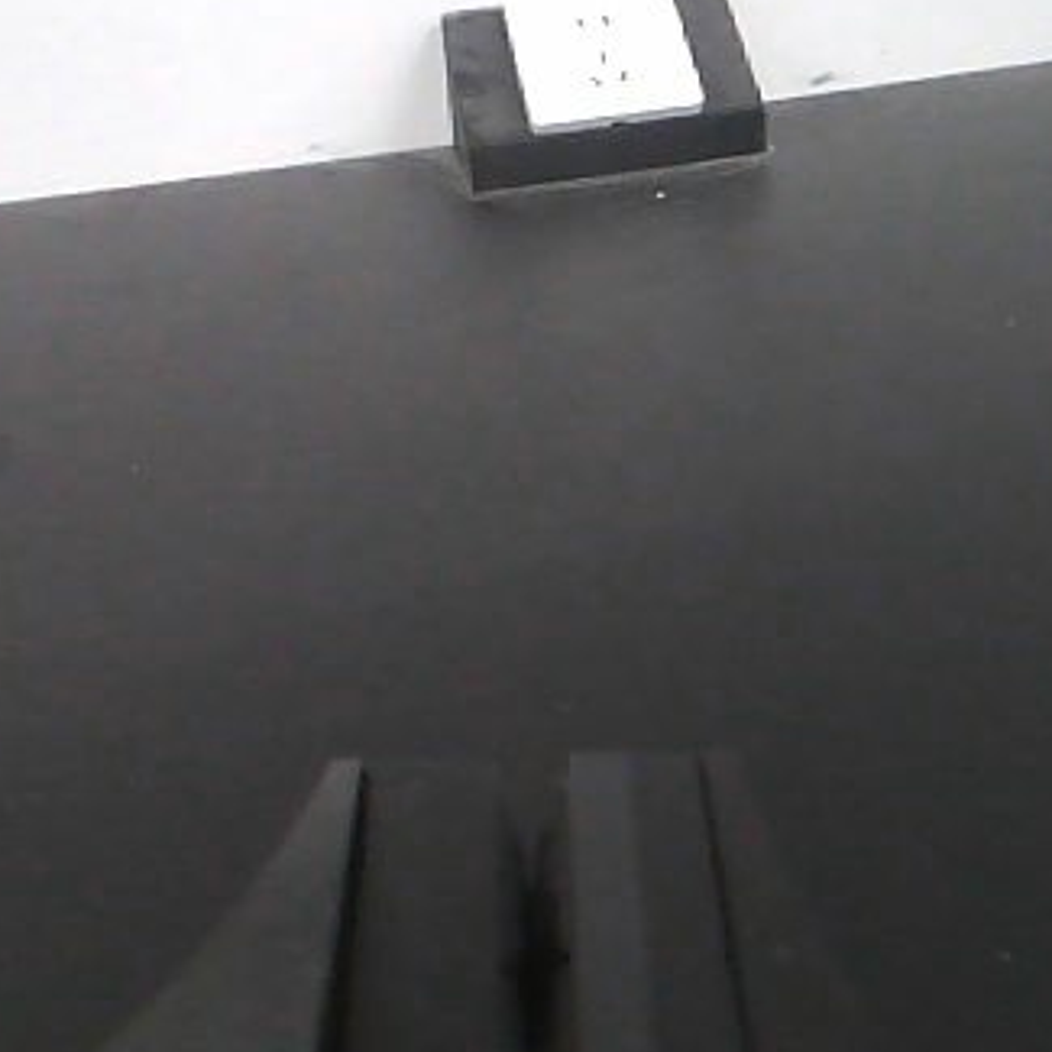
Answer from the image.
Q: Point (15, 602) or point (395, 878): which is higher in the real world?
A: Point (395, 878)
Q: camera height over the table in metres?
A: 0.249 m
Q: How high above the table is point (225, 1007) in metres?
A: 0.182 m
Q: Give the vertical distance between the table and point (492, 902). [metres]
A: 0.178 m
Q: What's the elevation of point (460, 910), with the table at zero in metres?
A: 0.178 m
